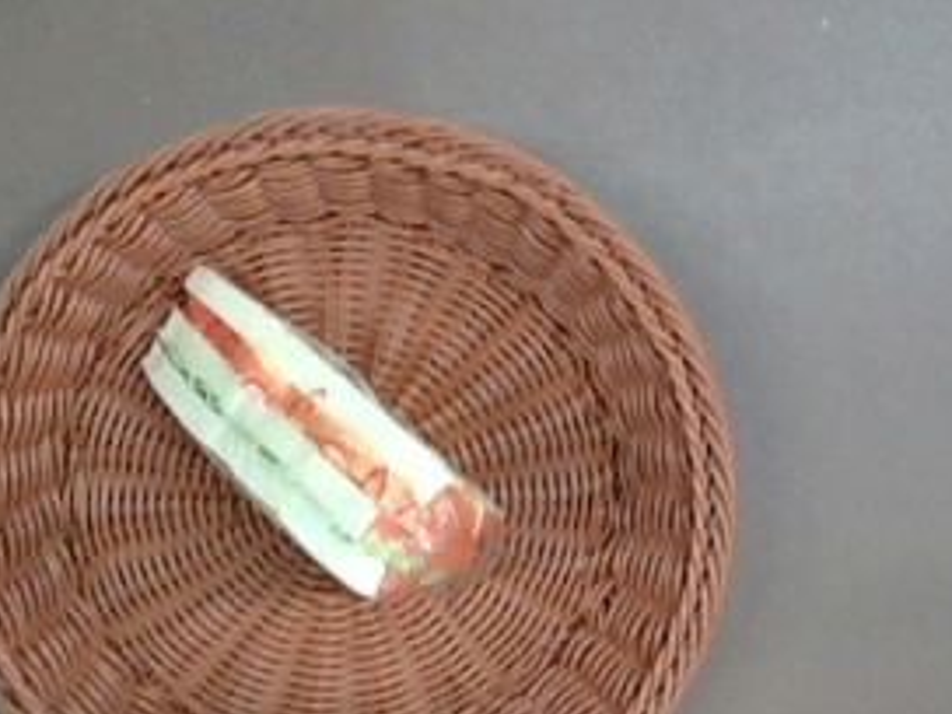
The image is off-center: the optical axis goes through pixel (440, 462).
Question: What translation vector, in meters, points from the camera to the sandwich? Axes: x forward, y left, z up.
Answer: (0.451, 0.041, 0.009)

